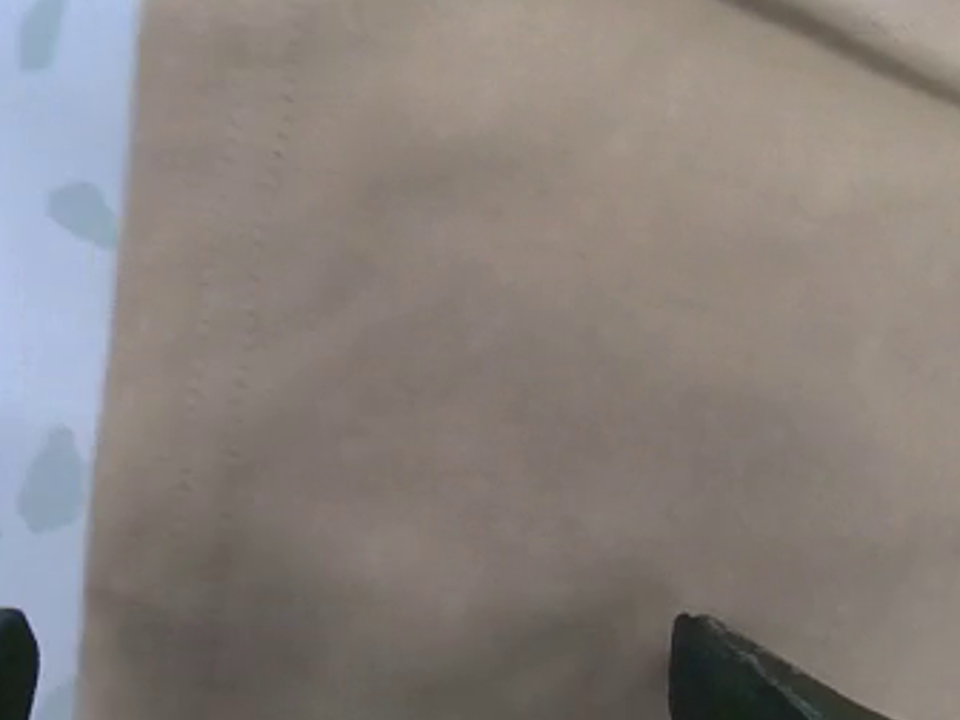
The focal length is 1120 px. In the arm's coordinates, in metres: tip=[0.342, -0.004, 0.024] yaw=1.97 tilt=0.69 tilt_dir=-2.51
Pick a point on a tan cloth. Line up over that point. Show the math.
Tan cloth: at (718, 187)
Where the gripper would land: (372, 604)
Error right in the picture: about 0.046 m
Error up in the picture: about 0.060 m
Picture right, in the arm's axes = (cos(yaw), sin(yaw)) = (cos(1.97), sin(1.97)) = (-0.389, 0.921)
Picture up, in the arm's axes = (-sin(yaw), cos(yaw)) = (-0.921, -0.389)
Move = error right * picture right + error up * picture up = 0.046 * (-0.389, 0.921) + 0.060 * (-0.921, -0.389) = (-0.073, 0.019) m
Target = tip + move = (0.342, -0.004) + (-0.073, 0.019) = (0.269, 0.015) m
Length of the move = sqrt((-0.073)^2 + 0.019^2) = 0.075 m
Lined up already (within 0.02 m)? 0.075 >= 0.02, so no
